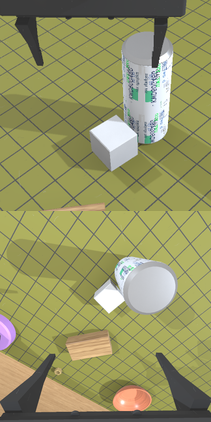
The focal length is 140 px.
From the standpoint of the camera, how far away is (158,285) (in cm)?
12.8

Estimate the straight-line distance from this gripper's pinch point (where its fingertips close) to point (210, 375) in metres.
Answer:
0.385

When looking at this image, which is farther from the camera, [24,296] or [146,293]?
[24,296]

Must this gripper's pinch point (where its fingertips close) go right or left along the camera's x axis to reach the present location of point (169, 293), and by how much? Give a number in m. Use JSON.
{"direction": "right", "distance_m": 0.061}

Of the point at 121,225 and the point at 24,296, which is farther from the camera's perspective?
the point at 24,296

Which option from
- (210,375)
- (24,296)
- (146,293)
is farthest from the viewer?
(210,375)

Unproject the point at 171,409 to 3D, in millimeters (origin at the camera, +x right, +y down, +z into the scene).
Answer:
(209, 295, 433)

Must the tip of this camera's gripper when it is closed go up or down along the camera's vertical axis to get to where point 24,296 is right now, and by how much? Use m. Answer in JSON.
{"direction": "up", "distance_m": 0.077}

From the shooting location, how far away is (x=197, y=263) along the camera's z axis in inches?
9.69

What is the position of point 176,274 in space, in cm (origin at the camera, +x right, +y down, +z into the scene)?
(13.2, -7.9, 25.4)

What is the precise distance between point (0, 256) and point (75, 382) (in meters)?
0.334

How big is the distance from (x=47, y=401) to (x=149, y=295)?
1930 mm

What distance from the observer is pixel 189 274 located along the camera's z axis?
25.5 cm

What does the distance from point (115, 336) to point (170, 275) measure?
0.684 feet

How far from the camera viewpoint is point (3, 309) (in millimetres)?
281

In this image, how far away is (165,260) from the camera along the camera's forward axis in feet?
0.800

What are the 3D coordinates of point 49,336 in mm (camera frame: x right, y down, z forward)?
(-128, 46, 311)

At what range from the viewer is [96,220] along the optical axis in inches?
8.56

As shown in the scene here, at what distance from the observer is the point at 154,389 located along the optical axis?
0.390 m

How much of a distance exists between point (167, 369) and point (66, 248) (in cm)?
23.3

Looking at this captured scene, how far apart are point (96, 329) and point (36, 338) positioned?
138mm

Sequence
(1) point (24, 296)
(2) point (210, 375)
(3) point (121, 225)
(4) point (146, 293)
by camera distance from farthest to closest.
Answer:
(2) point (210, 375)
(1) point (24, 296)
(3) point (121, 225)
(4) point (146, 293)

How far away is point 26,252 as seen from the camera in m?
0.236

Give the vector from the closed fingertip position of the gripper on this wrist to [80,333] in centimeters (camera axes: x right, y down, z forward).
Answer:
(-5.6, 0.1, 17.2)

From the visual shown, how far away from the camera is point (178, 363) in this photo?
35.0cm

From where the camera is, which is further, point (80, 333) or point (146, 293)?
point (80, 333)

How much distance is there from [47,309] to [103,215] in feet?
0.646
